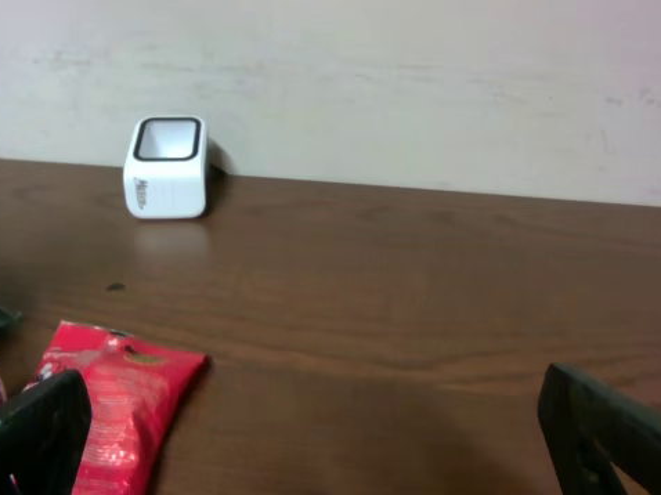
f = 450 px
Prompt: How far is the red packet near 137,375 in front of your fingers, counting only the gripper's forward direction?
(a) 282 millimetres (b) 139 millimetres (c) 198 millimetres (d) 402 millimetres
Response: b

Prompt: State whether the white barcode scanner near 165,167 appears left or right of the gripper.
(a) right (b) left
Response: b

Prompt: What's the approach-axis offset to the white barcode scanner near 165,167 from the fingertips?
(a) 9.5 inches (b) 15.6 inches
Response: b

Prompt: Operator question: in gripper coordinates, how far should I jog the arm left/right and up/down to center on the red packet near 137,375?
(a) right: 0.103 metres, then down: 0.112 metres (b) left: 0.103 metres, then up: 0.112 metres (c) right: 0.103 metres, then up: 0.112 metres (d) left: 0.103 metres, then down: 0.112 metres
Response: d

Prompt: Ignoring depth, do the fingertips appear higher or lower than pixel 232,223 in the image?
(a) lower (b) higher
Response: a

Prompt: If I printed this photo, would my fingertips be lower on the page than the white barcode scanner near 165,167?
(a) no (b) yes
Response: b

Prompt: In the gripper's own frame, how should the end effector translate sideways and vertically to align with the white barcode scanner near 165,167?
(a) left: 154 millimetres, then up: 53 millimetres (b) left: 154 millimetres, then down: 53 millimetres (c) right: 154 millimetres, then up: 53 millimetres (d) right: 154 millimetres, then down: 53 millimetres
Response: b

